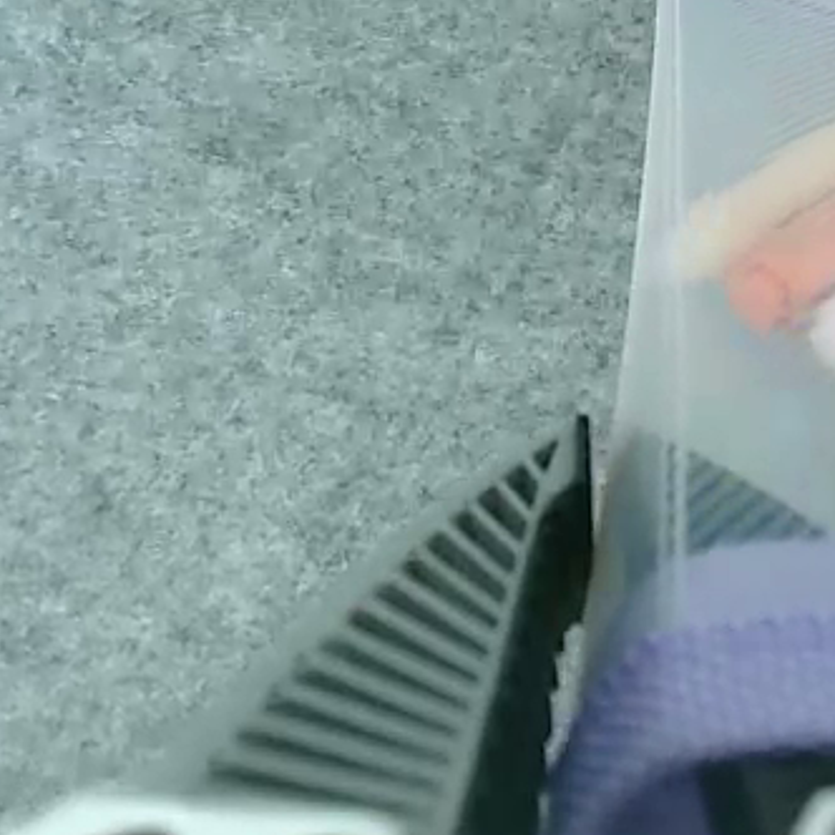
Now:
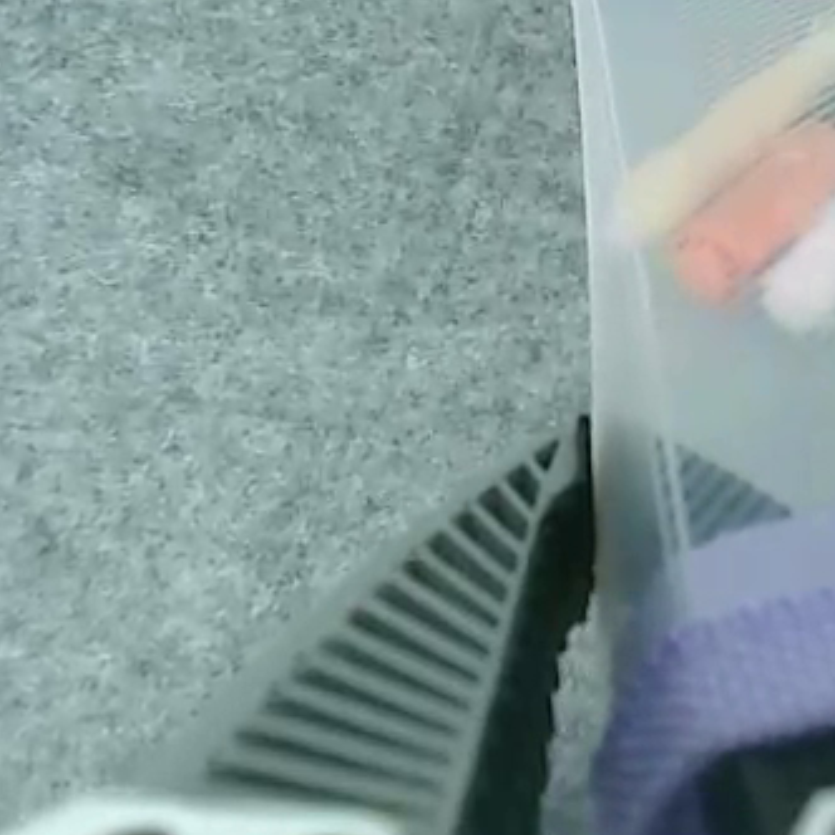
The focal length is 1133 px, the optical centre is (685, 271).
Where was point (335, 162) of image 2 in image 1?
[424, 151]
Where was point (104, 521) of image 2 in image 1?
[160, 486]
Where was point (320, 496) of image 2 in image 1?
[376, 481]
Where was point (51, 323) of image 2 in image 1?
[128, 284]
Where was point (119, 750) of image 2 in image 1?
[152, 715]
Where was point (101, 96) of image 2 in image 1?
[200, 64]
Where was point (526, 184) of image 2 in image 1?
[610, 191]
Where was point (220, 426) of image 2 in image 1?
[284, 402]
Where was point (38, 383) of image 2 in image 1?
[110, 343]
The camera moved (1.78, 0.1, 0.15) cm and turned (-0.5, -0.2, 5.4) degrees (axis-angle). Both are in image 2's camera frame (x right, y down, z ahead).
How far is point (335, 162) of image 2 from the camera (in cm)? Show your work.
In image 1: (424, 151)
Lens distortion: small
With the camera's turn undone = (424, 151) rotated by (0.5, 0.2, -5.4) degrees = (417, 166)
Shift in x = 417 - 335 = 82 px
Pixels from centre = 417 - 685 = -268 px
Depth = (focal length * move right - pixels from centre * move ahead) / shift = (1133 * 1.78 - (-268) * 0.15) / 82 = (2016.74 - (-40.2)) / 82 = 2056.94 / 82 = 25.1 cm
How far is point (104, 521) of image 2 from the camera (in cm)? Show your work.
In image 1: (160, 486)
Lens distortion: small
With the camera's turn undone = (160, 486) rotated by (0.5, 0.2, -5.4) degrees = (188, 524)
Shift in x = 188 - 104 = 84 px
Pixels from centre = 188 - 685 = -497 px
Depth = (focal length * move right - pixels from centre * move ahead) / shift = (1133 * 1.78 - (-497) * 0.15) / 84 = (2016.74 - (-74.55)) / 84 = 2091.29 / 84 = 24.9 cm
